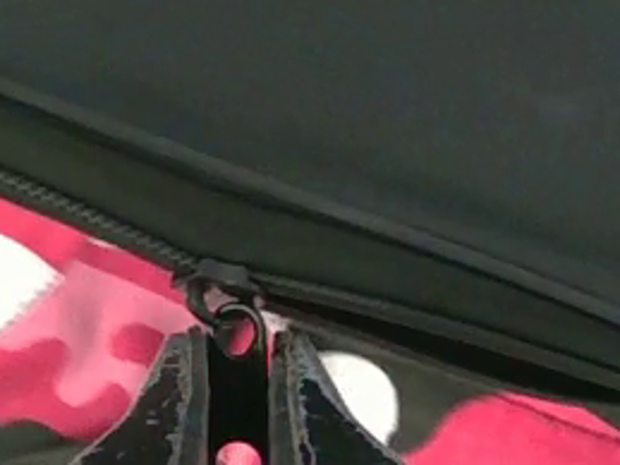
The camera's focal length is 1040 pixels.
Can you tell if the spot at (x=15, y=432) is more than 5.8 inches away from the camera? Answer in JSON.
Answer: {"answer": true}
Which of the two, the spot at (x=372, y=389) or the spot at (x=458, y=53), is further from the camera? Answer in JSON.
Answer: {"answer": "spot at (x=372, y=389)"}
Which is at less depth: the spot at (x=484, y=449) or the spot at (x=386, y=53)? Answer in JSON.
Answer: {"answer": "spot at (x=386, y=53)"}
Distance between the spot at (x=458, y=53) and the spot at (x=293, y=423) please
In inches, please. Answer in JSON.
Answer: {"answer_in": 3.3}
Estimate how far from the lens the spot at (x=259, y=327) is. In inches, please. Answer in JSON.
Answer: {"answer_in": 5.5}
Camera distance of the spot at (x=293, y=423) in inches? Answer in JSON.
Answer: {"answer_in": 4.1}
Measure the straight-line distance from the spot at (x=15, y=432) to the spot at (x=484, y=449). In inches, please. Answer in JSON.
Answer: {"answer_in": 4.5}
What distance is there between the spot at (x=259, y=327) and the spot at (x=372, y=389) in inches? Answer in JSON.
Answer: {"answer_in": 4.6}
